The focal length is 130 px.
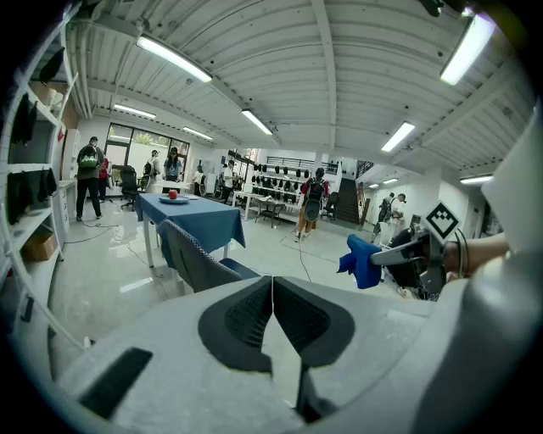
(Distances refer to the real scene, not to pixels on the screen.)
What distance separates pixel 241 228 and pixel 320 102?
2849 millimetres

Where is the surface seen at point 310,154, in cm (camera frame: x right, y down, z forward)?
(148.8, -229.6, 449.5)

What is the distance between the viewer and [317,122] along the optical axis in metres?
2.715

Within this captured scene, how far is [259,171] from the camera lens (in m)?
4.608

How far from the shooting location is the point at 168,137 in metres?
3.810

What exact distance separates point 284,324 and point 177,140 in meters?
6.549

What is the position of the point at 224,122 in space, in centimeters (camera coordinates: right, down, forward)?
(-156.0, -305.8, 354.8)

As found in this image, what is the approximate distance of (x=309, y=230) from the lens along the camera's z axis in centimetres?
296.4

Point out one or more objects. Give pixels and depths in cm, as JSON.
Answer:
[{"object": "cloth", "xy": [364, 260], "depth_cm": 22.2}, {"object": "chair", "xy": [197, 262], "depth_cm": 40.0}]

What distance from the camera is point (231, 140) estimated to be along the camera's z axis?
15.426 ft

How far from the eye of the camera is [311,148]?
13.893ft

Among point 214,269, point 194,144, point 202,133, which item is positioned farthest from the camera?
point 194,144

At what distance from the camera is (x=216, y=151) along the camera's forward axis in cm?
524.1

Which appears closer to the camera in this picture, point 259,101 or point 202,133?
point 259,101

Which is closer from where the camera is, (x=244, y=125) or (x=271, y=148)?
(x=244, y=125)

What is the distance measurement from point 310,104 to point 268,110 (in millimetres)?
1090

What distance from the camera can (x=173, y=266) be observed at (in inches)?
22.69

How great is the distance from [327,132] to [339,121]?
0.734 metres
